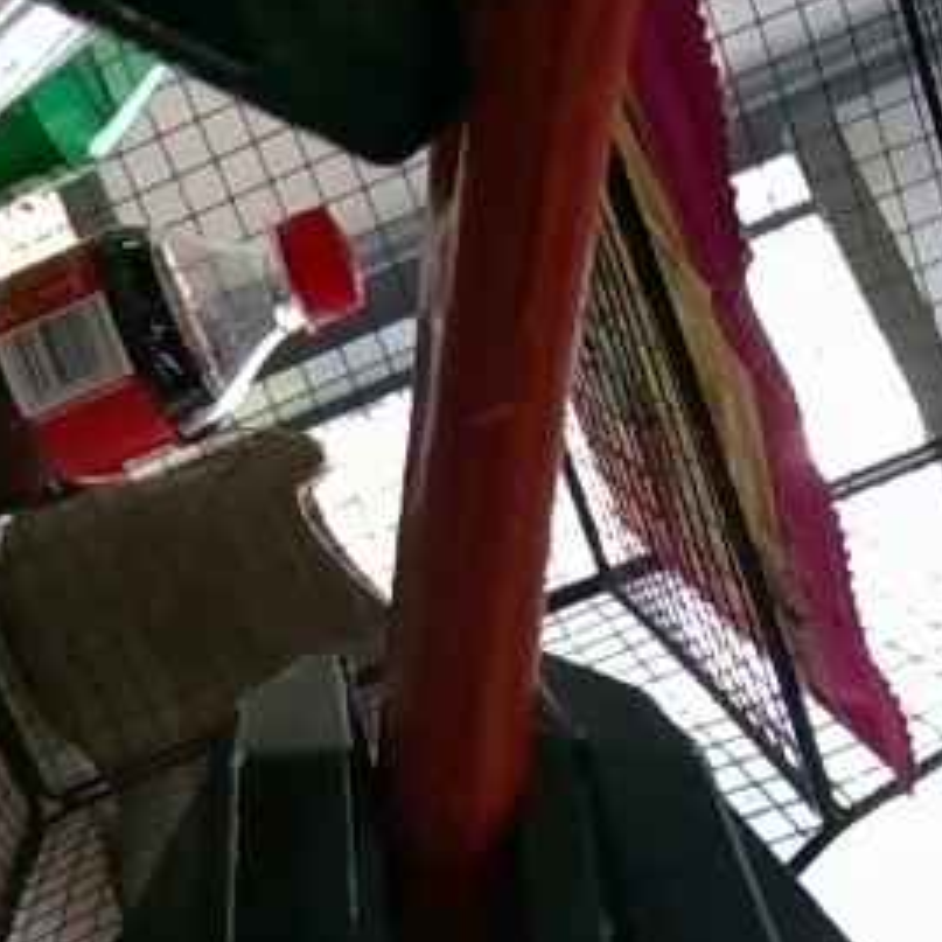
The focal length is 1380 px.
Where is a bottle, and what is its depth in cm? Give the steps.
Pixel: (92, 362)
Edge pixels: (27, 271), (116, 473)
Apparent span = √((116 − 27)² + (473 − 271)²) = 221 px
Physical span ≈ 5.6 cm
Distance from the camera = focal length × physical span / apparent span = 1380 × 5.6 / 221 = 35.0 cm
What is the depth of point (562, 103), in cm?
6.6
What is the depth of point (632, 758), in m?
0.08
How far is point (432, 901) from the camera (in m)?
0.07
